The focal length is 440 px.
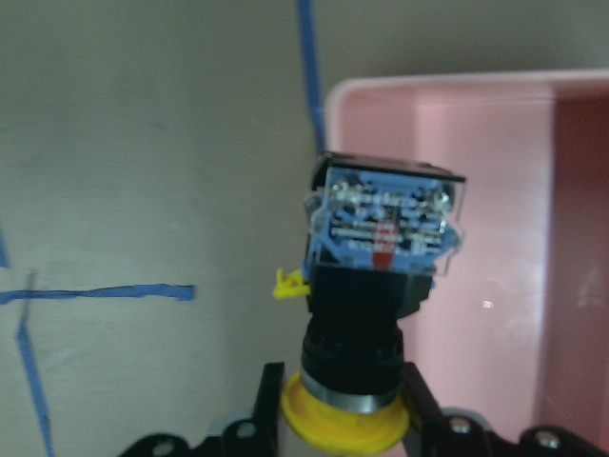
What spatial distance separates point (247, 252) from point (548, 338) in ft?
0.80

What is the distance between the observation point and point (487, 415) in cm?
36.1

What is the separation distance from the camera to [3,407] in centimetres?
34.6

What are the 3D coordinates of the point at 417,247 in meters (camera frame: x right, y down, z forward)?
(0.028, 0.004, 0.110)

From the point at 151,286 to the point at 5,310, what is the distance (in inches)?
4.39

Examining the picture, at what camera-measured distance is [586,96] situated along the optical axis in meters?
0.30

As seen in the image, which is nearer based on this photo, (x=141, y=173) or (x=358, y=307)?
(x=358, y=307)

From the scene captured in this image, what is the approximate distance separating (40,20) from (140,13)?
0.06m

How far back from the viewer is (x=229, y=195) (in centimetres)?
31.2

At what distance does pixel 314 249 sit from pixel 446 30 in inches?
9.53

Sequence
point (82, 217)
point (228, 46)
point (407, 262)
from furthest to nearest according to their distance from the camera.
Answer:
point (82, 217) → point (228, 46) → point (407, 262)

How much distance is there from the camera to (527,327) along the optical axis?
0.34m

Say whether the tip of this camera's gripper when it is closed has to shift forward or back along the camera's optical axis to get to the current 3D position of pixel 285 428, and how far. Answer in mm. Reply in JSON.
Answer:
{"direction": "back", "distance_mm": 21}

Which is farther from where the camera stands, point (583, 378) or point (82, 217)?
point (583, 378)

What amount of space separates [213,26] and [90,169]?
0.13 m

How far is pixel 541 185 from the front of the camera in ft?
1.04

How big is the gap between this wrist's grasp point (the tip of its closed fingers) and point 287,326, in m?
0.18

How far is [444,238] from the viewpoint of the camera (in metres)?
0.11

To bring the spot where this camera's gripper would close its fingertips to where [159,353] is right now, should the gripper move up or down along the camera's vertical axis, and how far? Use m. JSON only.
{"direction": "down", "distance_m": 0.037}

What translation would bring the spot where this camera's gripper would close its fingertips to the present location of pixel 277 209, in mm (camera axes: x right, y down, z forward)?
(-32, -72, 155)

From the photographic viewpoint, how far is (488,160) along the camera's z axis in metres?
0.31

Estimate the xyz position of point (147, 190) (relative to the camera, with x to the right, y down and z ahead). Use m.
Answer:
(-0.111, -0.028, 0.309)

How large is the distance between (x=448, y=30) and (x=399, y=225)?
0.767 ft

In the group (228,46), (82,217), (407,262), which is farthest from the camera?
(82,217)

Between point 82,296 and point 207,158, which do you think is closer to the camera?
point 207,158

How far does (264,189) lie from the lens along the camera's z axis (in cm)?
31.2

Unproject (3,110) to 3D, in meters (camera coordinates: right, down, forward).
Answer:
(-0.202, -0.080, 0.293)
